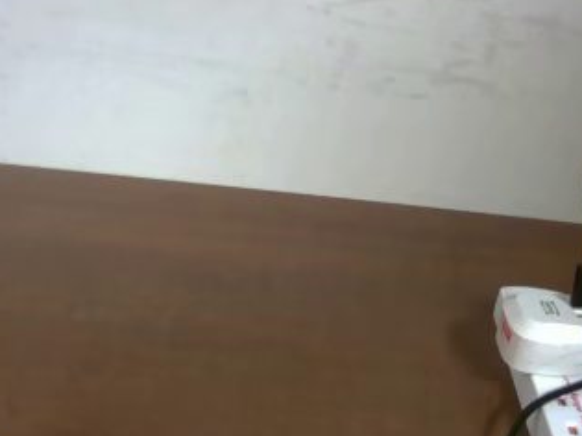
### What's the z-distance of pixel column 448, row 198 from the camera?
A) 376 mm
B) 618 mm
B) 618 mm

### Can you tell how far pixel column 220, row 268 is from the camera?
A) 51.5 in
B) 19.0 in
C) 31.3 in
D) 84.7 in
B) 19.0 in

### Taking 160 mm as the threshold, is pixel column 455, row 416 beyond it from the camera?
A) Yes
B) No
A) Yes

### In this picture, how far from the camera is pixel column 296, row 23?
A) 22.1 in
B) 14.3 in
A) 22.1 in

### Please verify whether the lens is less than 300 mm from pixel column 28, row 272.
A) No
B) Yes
A) No

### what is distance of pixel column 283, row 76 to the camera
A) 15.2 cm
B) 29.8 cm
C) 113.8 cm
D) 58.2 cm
D) 58.2 cm

